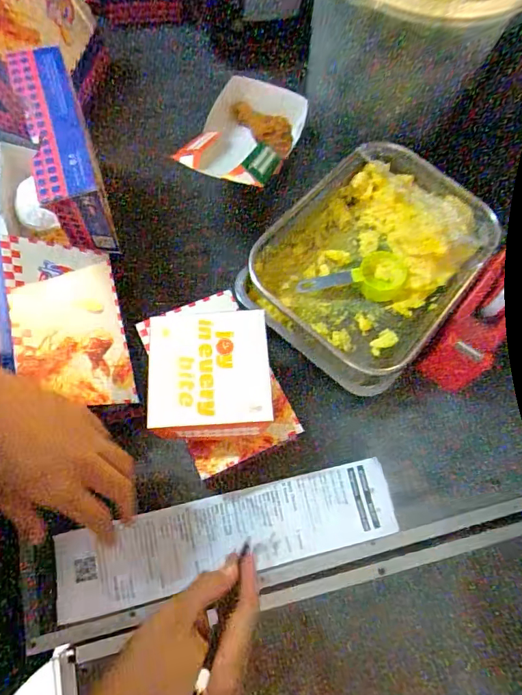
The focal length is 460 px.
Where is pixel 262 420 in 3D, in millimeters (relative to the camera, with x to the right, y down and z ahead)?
(1, 64, 403)

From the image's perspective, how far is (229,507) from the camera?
0.473m

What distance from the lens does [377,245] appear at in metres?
0.592

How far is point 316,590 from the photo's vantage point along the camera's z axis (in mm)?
461

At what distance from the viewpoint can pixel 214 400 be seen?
0.404 meters

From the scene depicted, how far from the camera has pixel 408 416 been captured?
515 mm

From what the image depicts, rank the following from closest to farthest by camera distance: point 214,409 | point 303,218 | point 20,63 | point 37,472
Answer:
1. point 37,472
2. point 214,409
3. point 20,63
4. point 303,218

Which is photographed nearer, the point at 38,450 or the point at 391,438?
the point at 38,450

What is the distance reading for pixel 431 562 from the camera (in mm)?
478

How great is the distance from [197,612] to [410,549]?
0.236 m

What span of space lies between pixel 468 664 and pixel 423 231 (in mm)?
456

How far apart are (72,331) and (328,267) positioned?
31.2cm

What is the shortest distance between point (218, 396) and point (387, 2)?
415mm

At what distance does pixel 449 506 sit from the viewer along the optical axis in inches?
19.39

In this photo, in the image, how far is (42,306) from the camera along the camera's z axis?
432 mm

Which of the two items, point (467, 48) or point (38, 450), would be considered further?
point (467, 48)

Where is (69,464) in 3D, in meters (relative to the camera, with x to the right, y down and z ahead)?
(-0.142, 0.087, 0.342)

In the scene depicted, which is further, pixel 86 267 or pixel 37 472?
pixel 86 267

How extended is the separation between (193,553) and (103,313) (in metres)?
0.256

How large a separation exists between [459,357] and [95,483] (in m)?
0.388

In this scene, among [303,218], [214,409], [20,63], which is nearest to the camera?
[214,409]

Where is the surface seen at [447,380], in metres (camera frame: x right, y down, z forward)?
(0.207, 0.037, 0.510)

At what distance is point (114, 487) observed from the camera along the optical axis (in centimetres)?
36.6
